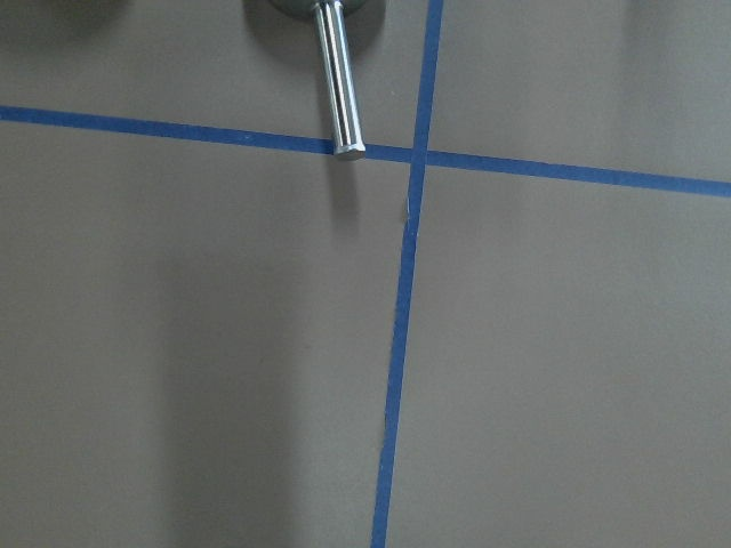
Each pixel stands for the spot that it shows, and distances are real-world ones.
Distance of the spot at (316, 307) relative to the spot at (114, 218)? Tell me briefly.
It comes to 150 millimetres.

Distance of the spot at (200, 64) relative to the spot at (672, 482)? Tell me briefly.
It comes to 436 millimetres.

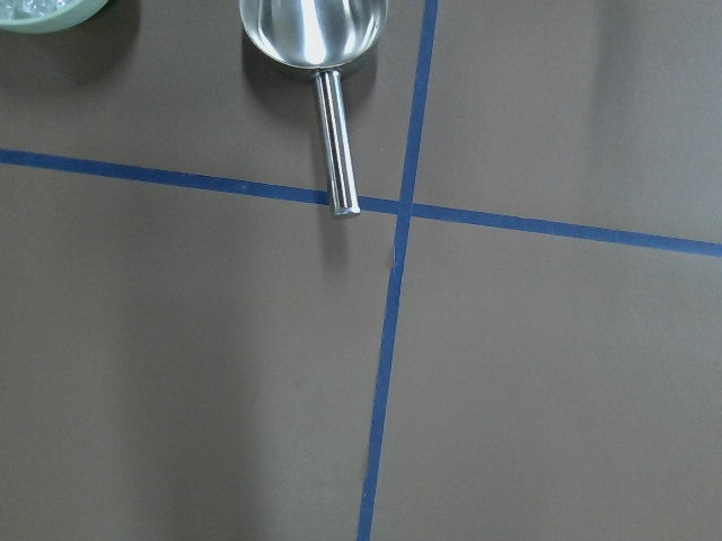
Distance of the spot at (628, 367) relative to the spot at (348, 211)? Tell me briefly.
It comes to 257 millimetres.

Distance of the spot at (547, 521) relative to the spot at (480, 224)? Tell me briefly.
It comes to 235 millimetres.

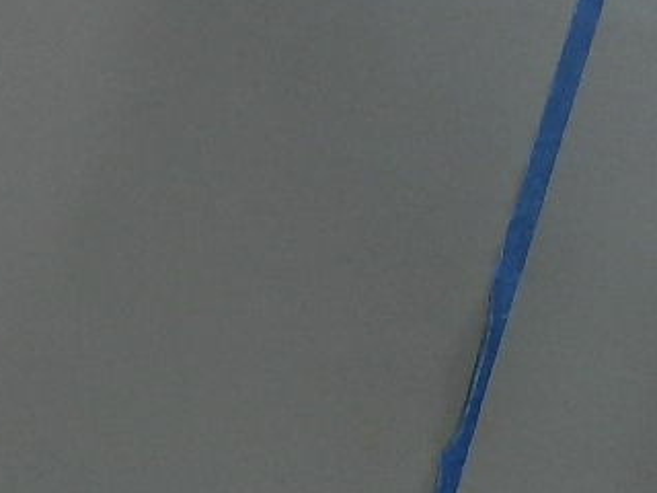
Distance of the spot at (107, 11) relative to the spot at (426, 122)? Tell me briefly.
It comes to 134 millimetres.

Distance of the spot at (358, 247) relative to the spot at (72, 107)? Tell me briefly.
It comes to 126 millimetres.

